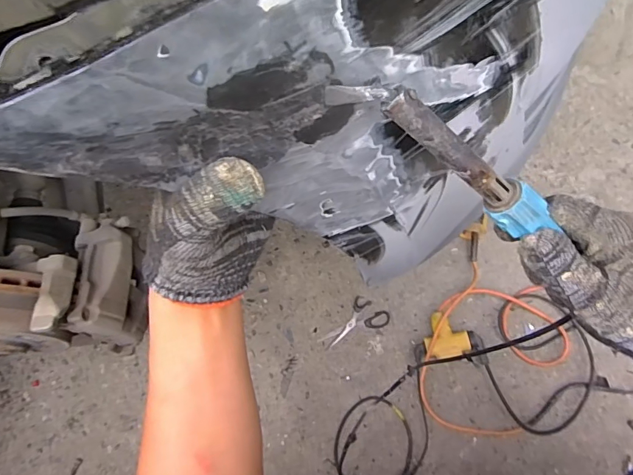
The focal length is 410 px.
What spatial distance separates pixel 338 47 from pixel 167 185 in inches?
4.04

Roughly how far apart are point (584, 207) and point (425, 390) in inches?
22.82

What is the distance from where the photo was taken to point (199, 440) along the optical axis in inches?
10.66

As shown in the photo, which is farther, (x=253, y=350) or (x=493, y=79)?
(x=253, y=350)

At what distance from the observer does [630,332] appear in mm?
246

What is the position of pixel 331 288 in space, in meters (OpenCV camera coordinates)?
(0.031, 0.107, 0.861)

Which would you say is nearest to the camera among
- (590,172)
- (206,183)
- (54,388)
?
(206,183)

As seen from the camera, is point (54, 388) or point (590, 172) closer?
point (54, 388)

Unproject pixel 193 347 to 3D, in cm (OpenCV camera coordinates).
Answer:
(-8.0, 7.1, 26.9)

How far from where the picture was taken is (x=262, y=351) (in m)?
0.813

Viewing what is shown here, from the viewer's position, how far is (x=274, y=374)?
80.0cm

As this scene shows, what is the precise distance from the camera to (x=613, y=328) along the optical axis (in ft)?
0.813

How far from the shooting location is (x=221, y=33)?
15.7 centimetres

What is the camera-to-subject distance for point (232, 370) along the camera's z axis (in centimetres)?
28.3

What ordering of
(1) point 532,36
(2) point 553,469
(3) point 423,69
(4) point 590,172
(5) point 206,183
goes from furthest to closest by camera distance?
(4) point 590,172
(2) point 553,469
(1) point 532,36
(3) point 423,69
(5) point 206,183

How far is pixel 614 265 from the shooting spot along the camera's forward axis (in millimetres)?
249

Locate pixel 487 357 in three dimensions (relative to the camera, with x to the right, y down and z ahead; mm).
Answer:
(312, 219, 757)

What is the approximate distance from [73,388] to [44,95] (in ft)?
2.619

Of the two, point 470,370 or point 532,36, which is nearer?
point 532,36

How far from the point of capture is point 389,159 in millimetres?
259

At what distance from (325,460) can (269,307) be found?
299mm

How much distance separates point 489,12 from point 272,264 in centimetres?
71.1

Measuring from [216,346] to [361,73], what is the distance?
190mm
